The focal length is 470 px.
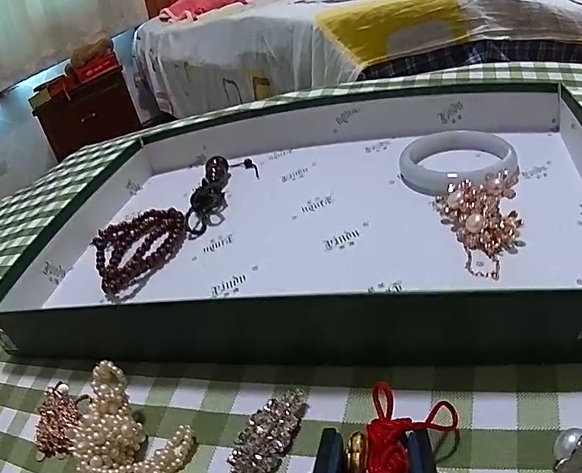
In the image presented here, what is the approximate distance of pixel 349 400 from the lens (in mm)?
154

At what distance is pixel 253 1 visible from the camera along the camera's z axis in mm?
1820

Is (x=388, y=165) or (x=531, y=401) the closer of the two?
(x=531, y=401)

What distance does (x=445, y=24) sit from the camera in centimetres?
59.1

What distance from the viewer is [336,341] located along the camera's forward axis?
0.158 m

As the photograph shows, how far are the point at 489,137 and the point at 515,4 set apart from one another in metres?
0.522

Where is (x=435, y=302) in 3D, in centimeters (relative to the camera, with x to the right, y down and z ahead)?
(4.3, 1.9, 13.5)

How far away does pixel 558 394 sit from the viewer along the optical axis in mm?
129

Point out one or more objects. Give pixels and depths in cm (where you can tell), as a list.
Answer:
- white bangle [458, 162]
- rhinestone brooch [267, 439]: 14.3 cm
- pearl strand [119, 446]
- rose-gold pearl brooch [479, 222]: 19.8 cm

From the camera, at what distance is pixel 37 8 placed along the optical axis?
6.473 feet

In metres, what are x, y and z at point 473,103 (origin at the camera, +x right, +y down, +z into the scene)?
(0.119, -0.095, 0.294)

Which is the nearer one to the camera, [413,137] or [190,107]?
[413,137]

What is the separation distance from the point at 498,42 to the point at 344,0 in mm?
244

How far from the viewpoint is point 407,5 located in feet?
1.886

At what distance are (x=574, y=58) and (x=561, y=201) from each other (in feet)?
2.227

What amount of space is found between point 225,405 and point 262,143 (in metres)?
0.231

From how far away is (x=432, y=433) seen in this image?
133 mm

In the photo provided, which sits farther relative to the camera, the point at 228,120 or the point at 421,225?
the point at 228,120
